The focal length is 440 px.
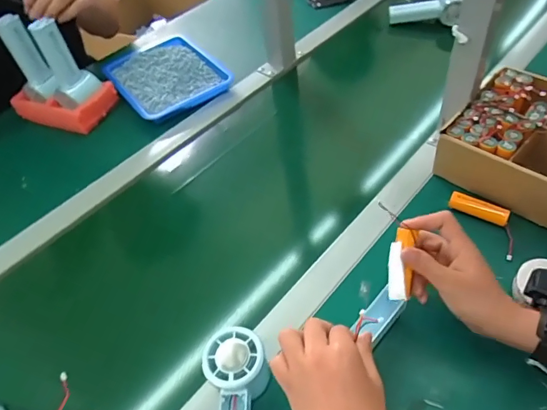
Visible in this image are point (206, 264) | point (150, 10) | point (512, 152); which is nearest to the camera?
point (512, 152)

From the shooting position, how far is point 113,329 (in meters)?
1.066

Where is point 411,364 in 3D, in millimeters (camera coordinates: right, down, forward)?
(141, 164, 438)

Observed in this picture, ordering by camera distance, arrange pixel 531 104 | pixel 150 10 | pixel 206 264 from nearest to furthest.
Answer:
pixel 531 104
pixel 206 264
pixel 150 10

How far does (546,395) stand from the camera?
408mm

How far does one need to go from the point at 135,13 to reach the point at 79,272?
1.408 metres

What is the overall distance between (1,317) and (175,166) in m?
0.477

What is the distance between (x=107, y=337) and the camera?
41.66 inches

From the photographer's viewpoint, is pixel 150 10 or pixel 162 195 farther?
pixel 150 10

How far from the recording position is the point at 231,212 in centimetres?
109.3

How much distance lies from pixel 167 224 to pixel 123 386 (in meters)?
0.397

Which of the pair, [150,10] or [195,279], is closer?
[195,279]

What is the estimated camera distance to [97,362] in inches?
40.95

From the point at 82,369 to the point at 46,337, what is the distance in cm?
10.9

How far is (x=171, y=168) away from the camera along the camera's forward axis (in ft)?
3.280

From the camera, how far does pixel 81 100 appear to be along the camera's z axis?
2.414 ft

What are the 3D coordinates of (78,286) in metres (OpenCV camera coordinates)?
(-0.445, 0.187, 1.029)

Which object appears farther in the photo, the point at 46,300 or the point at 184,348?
the point at 184,348

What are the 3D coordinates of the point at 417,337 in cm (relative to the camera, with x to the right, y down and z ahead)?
(15.3, 14.0, 45.1)

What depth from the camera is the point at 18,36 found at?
69.5 centimetres

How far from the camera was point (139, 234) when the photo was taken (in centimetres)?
106.2

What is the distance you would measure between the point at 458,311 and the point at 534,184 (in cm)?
19.8

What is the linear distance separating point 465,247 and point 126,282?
2.862 ft
